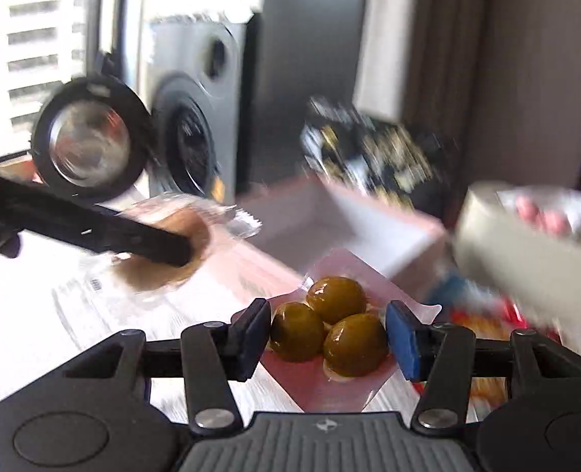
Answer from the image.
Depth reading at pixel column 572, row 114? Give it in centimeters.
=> It's about 63.7 cm away.
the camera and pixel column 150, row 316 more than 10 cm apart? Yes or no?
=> yes
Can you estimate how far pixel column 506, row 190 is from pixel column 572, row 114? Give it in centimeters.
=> Somewhere around 43.3 cm.
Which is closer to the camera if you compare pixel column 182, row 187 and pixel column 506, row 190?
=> Should be pixel column 506, row 190.
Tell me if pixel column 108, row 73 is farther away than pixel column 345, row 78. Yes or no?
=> yes
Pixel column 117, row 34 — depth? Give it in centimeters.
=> The camera is 152.3 cm from pixel column 117, row 34.
